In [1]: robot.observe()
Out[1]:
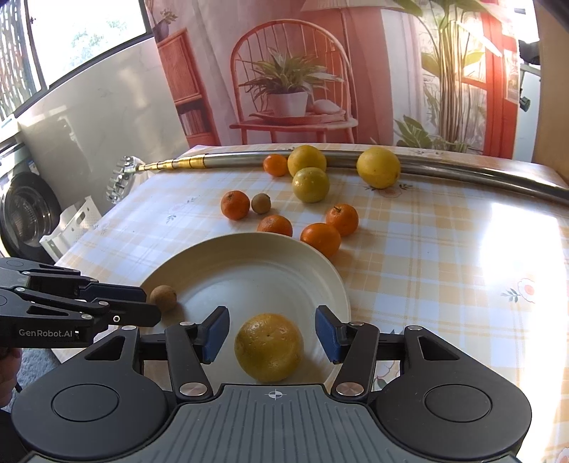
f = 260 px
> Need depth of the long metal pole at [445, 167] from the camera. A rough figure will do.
It's roughly 31 cm from the lens.
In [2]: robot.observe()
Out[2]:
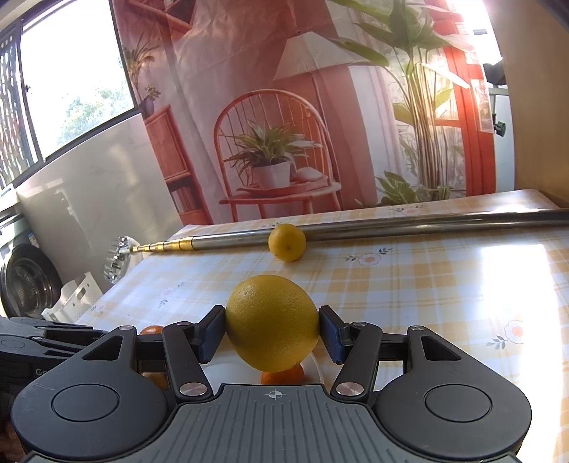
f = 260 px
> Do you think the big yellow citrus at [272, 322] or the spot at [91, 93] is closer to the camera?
That's the big yellow citrus at [272, 322].
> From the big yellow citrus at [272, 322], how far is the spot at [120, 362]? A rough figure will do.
About 7 cm, straight-line.
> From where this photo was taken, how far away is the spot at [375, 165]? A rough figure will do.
Roughly 71 cm.
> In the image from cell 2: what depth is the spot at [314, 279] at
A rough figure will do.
I'd estimate 34 cm.
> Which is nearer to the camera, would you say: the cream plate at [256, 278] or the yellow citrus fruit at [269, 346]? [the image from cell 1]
The nearer one is the yellow citrus fruit.
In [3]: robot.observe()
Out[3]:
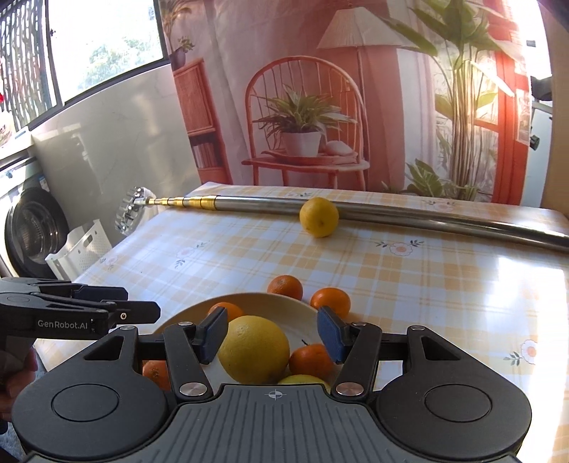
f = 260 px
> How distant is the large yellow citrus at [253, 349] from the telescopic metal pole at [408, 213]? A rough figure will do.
Roughly 30 cm.
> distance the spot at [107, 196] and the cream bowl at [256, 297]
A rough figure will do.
Just about 135 cm.
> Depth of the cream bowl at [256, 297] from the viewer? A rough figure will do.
Somewhere near 26 cm.
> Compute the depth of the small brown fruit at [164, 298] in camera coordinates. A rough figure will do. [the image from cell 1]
Close to 23 cm.
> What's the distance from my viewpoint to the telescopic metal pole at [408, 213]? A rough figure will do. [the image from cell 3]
35 cm, roughly.
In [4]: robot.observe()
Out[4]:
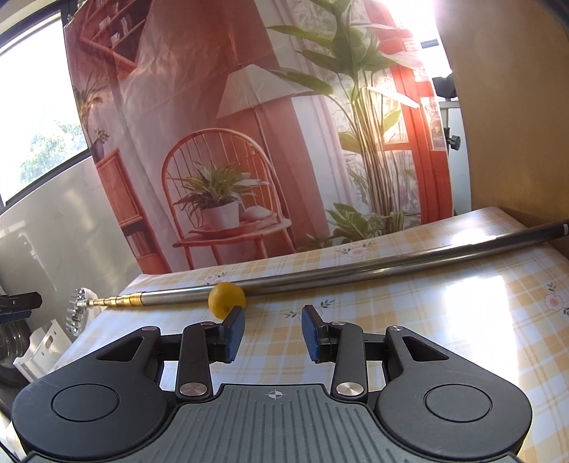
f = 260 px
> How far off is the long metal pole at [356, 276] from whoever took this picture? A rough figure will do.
36 cm or so.
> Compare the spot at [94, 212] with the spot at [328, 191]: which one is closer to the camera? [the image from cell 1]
The spot at [328, 191] is nearer the lens.
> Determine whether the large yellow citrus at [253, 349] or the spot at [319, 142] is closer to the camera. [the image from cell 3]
Closer: the large yellow citrus at [253, 349]
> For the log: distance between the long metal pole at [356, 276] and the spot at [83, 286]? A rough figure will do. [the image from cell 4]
About 140 cm, straight-line.
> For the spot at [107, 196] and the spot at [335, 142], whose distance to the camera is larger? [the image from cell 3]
The spot at [107, 196] is the more distant one.
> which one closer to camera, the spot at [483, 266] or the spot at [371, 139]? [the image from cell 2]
Going with the spot at [483, 266].
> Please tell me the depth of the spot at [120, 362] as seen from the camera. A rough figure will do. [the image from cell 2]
Approximately 6 cm.
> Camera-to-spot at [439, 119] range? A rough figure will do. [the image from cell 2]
54 cm.
